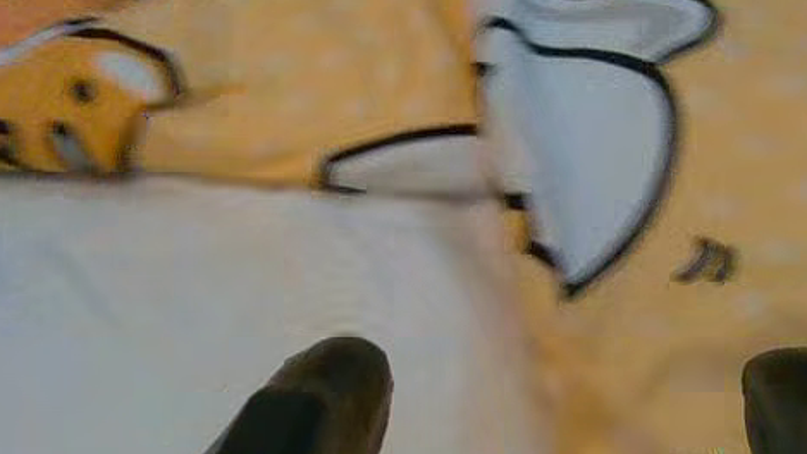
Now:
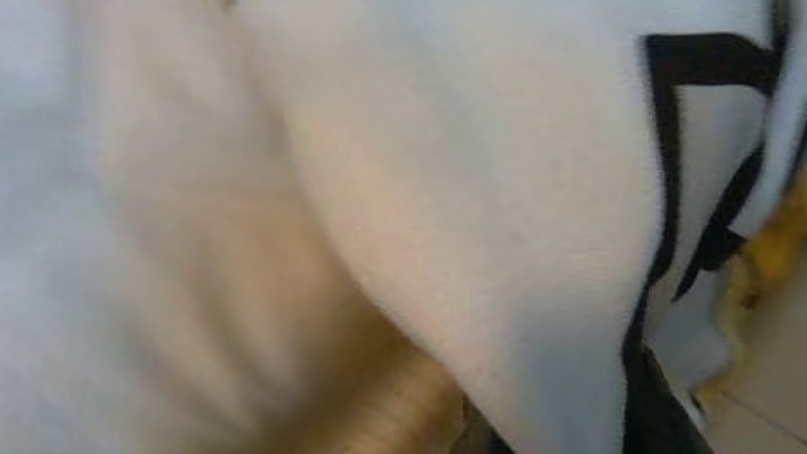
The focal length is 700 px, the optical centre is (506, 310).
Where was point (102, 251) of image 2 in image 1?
out of view
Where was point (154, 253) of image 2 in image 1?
out of view
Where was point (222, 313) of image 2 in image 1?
out of view
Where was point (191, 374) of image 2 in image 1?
out of view
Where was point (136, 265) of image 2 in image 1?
out of view
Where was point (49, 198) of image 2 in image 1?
out of view
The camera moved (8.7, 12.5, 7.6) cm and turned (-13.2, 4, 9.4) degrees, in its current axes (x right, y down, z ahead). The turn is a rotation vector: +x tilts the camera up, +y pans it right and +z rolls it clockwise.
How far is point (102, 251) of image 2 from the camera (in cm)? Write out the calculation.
Same point in image 1: out of view, so can't triangulate
Depth by eye ~ 13.0 cm
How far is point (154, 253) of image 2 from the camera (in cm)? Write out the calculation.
Same point in image 1: out of view, so can't triangulate
Depth by eye ~ 13.3 cm
